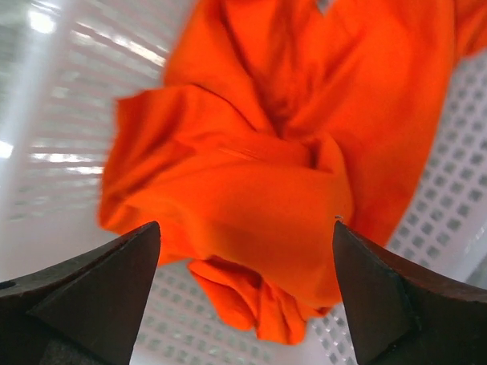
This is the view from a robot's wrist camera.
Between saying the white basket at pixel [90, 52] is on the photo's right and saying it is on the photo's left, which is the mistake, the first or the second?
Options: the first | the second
the first
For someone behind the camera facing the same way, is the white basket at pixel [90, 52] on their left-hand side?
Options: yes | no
yes
